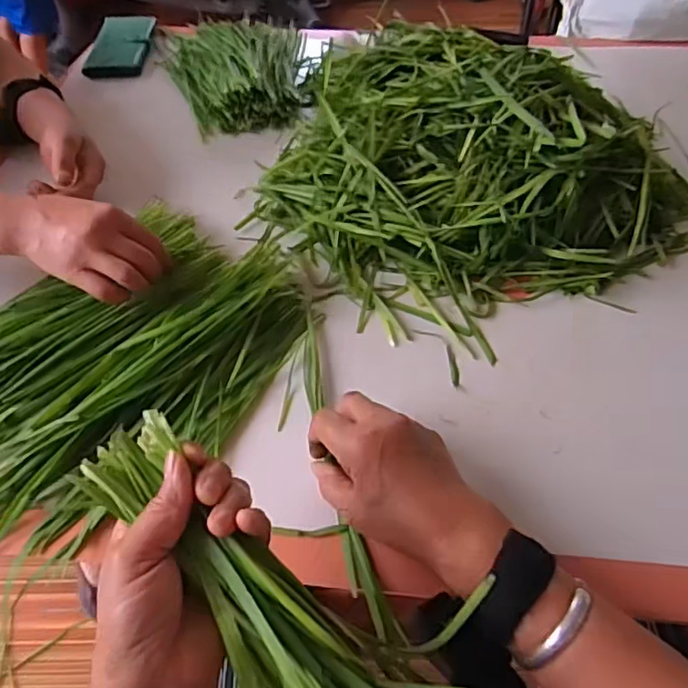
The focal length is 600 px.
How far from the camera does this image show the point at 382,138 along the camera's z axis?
568mm

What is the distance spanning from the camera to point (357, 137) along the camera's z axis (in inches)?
22.66

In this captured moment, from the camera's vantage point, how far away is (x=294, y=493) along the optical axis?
0.443m

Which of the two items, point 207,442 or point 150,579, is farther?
point 207,442

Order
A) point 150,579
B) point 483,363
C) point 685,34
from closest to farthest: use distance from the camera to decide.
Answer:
point 150,579
point 483,363
point 685,34

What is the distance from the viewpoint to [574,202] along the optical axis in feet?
1.775

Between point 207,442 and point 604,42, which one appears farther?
point 604,42

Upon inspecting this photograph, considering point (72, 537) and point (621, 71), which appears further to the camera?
point (621, 71)

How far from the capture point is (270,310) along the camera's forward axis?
0.522 meters

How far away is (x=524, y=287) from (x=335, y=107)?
276 millimetres

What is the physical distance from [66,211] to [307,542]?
315mm

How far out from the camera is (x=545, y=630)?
33.7cm

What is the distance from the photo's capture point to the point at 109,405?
456 millimetres

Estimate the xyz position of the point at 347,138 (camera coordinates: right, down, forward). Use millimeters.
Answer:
(3, -205, 582)

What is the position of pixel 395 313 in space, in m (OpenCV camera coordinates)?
(0.046, -0.028, 0.536)

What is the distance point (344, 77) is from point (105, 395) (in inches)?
16.13

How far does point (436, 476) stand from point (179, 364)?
0.729 feet

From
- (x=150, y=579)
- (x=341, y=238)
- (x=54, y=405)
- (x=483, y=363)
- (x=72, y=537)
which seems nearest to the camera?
(x=150, y=579)

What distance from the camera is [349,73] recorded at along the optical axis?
62.3 cm

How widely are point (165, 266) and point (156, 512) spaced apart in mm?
263

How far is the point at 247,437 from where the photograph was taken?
46.4cm

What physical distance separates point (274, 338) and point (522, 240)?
0.240 meters

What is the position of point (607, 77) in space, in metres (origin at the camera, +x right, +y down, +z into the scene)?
(0.365, -0.369, 0.817)
